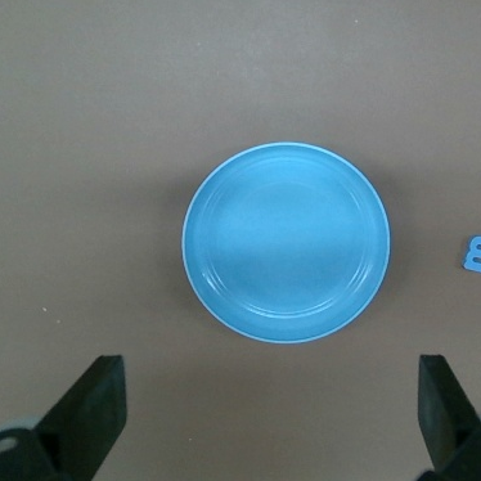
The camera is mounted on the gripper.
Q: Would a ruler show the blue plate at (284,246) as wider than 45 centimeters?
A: No
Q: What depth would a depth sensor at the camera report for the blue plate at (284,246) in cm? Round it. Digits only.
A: 49
